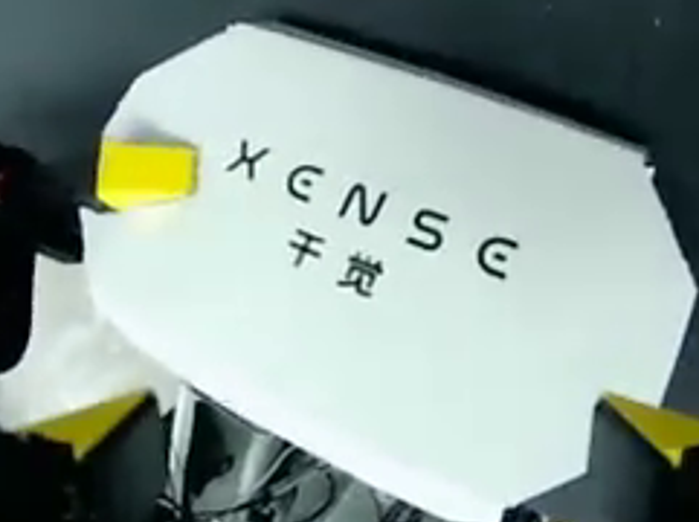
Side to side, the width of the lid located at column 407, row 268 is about 0.161m.
